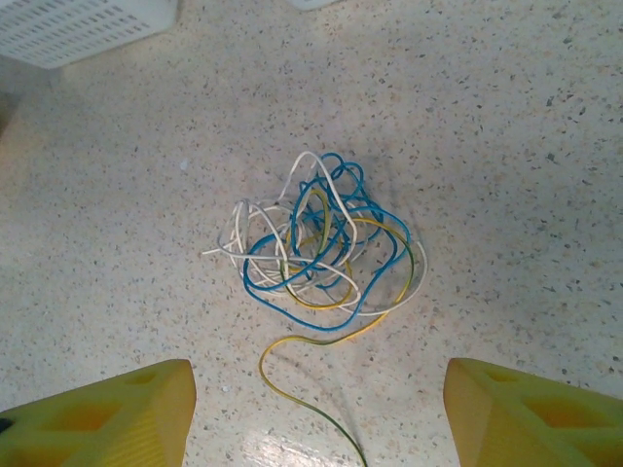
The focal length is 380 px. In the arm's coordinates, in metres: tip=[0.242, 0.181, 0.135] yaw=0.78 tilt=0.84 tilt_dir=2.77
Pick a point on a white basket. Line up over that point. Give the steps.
White basket: at (44, 33)
Going straight down, the gripper lands at: (415, 363)
Offset right in the picture ≈ -0.292 m
Offset up in the picture ≈ 0.283 m
Picture right, in the arm's axes = (cos(yaw), sin(yaw)) = (cos(0.78), sin(0.78)) = (0.711, 0.703)
Picture up, in the arm's axes = (-sin(yaw), cos(yaw)) = (-0.703, 0.711)
Move = offset right * picture right + offset up * picture up = -0.292 * (0.711, 0.703) + 0.283 * (-0.703, 0.711) = (-0.407, -0.004) m
Goal = tip + move = (0.242, 0.181) + (-0.407, -0.004) = (-0.165, 0.177) m
Distance to move = sqrt((-0.407)^2 + (-0.004)^2) = 0.407 m
Lined up already (within 0.02 m)? 0.407 >= 0.02, so no
